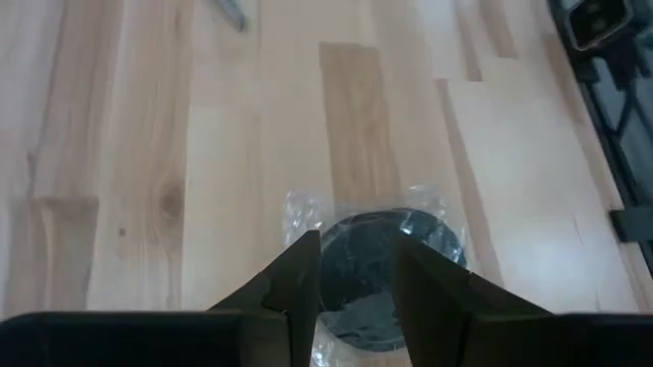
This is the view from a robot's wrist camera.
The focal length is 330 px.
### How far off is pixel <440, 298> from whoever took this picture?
6.9cm

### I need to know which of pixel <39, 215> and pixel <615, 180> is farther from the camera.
pixel <615, 180>

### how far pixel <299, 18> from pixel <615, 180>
27.9cm

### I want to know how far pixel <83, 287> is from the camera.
16.2cm

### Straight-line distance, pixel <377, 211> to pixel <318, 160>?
4.9cm

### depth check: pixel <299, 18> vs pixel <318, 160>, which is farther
pixel <299, 18>

